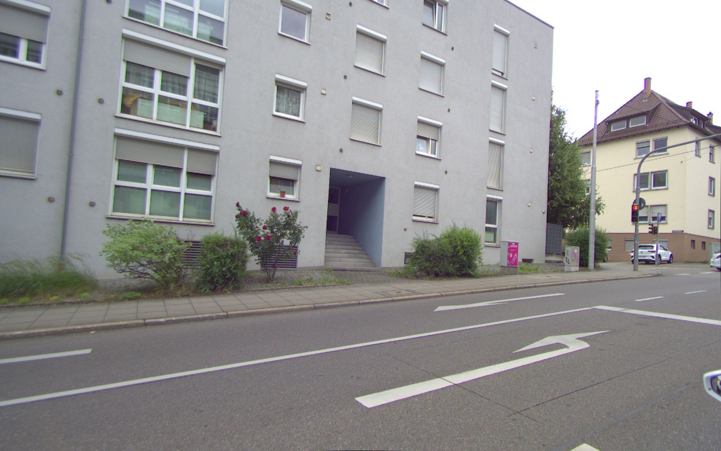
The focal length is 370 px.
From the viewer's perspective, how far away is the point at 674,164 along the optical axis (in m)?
31.6

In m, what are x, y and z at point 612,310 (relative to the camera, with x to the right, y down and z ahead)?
(5.13, 1.62, 7.60)

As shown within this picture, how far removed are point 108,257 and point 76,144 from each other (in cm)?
364

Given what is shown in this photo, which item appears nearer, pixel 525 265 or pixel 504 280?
pixel 504 280

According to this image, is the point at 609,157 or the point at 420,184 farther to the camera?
the point at 609,157

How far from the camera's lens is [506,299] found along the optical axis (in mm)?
8982

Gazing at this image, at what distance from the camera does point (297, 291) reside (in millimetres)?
9374

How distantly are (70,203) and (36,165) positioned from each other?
1.16m

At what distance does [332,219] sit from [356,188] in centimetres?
264

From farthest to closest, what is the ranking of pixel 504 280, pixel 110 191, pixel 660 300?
pixel 504 280 → pixel 110 191 → pixel 660 300

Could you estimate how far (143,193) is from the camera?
35.4 feet

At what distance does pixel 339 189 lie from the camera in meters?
18.3

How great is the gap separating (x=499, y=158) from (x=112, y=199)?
54.1 feet

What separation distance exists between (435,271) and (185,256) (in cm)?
825

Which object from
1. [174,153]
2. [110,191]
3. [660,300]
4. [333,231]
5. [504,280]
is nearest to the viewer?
[660,300]

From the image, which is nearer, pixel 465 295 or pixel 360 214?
pixel 465 295

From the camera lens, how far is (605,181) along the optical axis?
119 feet

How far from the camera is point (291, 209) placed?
42.5 feet

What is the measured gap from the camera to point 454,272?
44.2ft

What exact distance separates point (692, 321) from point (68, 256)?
45.9 ft

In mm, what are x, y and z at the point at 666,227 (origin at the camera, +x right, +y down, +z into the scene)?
(26065, -54, 31742)

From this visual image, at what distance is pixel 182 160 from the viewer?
11335mm

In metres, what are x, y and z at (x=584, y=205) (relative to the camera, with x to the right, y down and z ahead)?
(13.11, -1.32, 21.85)
